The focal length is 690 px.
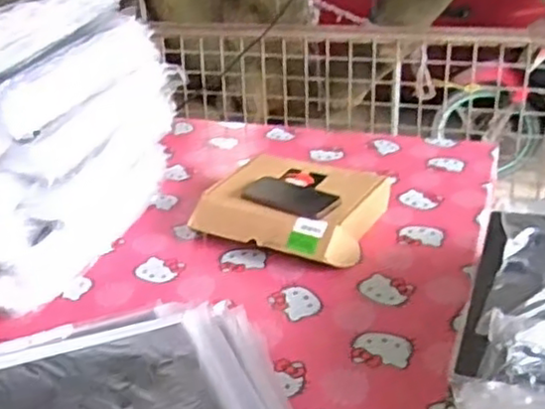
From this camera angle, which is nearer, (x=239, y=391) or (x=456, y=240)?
(x=239, y=391)

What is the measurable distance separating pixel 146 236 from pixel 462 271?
0.571 meters

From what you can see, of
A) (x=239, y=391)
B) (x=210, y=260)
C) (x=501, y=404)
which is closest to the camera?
(x=501, y=404)

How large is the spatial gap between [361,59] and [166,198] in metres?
0.653

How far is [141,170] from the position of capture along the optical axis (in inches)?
52.94

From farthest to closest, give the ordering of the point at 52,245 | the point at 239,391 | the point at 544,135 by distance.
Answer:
the point at 544,135
the point at 52,245
the point at 239,391

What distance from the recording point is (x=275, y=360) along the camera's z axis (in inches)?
37.53

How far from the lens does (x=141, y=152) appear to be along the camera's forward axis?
1.312 m

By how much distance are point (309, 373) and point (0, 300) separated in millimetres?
477

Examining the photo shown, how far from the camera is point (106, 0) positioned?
3.897 ft

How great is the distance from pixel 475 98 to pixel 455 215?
49.0cm

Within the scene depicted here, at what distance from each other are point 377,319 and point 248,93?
1.004 metres

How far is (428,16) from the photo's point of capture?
2.740 metres

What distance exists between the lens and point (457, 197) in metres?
1.384

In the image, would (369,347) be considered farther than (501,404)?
Yes

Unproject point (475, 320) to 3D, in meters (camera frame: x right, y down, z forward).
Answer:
(0.227, 0.130, 0.792)

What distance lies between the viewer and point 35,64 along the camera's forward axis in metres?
0.971

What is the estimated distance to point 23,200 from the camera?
40.51 inches

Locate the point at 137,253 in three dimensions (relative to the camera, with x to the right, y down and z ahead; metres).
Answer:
(-0.245, 0.089, 1.253)

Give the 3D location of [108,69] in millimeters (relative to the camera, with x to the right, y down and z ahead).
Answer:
(-287, -236, 1206)

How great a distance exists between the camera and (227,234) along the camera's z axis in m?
1.216

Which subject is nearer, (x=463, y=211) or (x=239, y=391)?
(x=239, y=391)

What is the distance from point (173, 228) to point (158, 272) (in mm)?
155
